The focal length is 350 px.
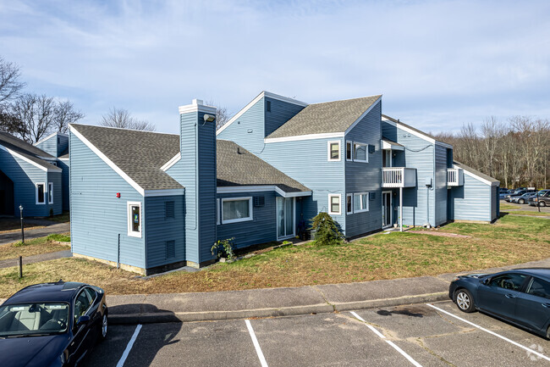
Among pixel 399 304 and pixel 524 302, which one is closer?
pixel 524 302

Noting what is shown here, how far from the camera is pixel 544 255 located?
619 inches

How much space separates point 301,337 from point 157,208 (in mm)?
7776

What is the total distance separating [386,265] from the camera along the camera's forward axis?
535 inches

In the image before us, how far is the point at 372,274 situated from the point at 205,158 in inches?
302

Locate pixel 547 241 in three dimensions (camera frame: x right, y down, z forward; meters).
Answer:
(14.95, 3.16, 19.28)

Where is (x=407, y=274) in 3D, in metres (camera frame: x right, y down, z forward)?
(4.72, 3.23, 12.51)

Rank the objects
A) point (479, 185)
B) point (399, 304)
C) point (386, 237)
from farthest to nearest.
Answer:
1. point (479, 185)
2. point (386, 237)
3. point (399, 304)

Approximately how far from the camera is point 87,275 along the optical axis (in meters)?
12.8

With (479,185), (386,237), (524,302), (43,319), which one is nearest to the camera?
(43,319)

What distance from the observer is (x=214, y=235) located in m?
14.4

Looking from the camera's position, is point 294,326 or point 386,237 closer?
point 294,326

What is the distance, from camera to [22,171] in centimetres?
2997

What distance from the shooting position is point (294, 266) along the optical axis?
13555 millimetres

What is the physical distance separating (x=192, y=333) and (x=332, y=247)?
10.4 metres

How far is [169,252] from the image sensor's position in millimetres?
13703

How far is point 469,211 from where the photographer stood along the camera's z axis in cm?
2775

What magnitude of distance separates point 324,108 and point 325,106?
0.51 m

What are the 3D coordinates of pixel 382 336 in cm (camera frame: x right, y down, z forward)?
(243, 346, 798)

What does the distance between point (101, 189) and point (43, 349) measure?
10023 millimetres

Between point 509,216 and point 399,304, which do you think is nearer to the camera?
point 399,304

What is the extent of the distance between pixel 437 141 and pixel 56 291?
78.5 ft

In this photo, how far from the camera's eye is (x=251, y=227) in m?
17.1
